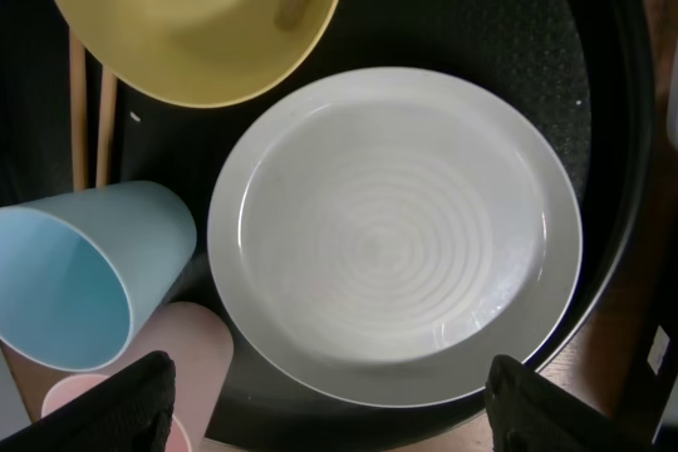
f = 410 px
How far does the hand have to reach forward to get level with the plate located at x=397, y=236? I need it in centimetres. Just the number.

12.7

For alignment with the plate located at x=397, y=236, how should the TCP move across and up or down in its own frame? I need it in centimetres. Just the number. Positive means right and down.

(3.7, 2.6)

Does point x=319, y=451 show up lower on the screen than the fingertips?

yes

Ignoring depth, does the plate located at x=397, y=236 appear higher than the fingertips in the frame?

yes

